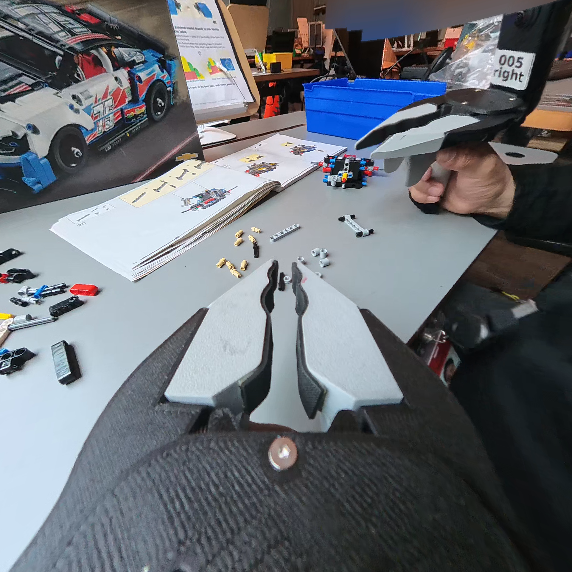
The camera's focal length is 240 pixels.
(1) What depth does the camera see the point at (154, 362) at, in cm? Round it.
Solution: 7
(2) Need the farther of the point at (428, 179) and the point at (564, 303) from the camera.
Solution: point at (428, 179)
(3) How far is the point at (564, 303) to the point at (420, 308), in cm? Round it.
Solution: 11
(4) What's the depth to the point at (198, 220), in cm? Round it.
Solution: 32
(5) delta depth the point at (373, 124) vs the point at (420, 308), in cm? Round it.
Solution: 34
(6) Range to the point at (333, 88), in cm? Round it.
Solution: 56
